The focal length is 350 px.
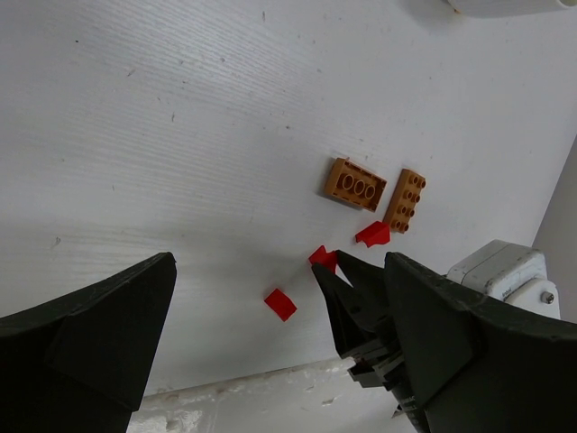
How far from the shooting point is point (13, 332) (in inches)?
2.70

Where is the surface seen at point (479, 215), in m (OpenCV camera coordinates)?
(0.266, -0.009, 0.495)

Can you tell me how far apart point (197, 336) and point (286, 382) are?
0.405 ft

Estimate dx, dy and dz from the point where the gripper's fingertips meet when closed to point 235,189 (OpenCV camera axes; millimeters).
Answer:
(-33, -39, 99)

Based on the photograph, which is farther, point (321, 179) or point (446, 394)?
point (321, 179)

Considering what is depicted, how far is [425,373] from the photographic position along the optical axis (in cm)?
10.7

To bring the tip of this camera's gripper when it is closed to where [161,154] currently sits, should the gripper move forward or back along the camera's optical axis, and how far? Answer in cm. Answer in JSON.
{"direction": "forward", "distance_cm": 6.2}

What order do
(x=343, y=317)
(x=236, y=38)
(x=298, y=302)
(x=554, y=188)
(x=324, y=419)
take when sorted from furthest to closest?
1. (x=554, y=188)
2. (x=324, y=419)
3. (x=298, y=302)
4. (x=343, y=317)
5. (x=236, y=38)

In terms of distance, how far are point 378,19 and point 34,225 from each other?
0.913 feet

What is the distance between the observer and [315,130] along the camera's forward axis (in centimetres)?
27.6

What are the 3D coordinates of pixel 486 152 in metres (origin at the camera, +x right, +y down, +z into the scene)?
(0.253, -0.090, 0.453)

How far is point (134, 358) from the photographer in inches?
4.45

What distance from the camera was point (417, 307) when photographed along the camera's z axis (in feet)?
0.37

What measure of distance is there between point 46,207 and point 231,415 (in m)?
0.23

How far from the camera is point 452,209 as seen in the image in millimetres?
444

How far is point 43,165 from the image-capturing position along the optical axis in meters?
0.18

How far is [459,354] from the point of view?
0.09 meters

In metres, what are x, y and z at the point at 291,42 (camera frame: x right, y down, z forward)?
(0.000, -0.122, 0.240)

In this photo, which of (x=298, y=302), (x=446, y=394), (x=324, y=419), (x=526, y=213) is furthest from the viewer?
(x=526, y=213)

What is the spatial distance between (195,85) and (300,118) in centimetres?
8.4

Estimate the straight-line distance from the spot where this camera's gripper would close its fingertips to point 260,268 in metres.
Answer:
0.14

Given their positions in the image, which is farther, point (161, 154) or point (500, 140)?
point (500, 140)

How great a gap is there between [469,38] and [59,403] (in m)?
0.43

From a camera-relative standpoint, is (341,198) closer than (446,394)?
No

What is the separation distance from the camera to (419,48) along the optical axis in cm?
31.8

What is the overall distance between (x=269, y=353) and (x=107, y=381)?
238 millimetres

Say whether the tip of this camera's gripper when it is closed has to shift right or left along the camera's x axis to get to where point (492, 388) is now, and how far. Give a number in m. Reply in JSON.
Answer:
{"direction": "right", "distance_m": 0.047}
